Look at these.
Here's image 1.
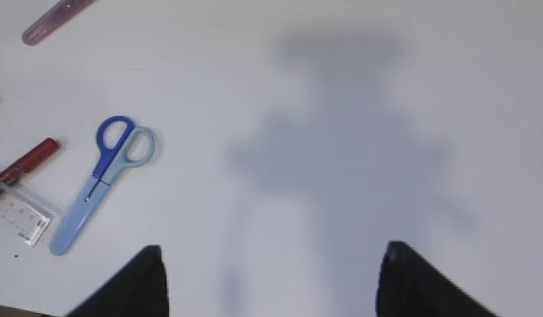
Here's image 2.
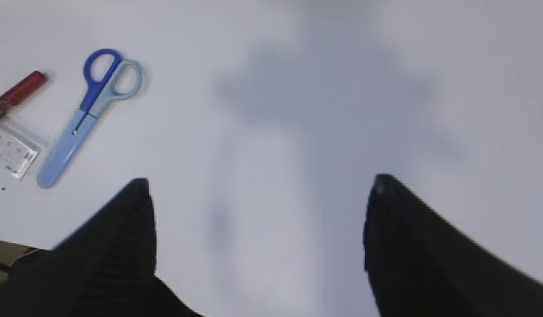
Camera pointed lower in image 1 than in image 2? no
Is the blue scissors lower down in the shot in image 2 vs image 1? no
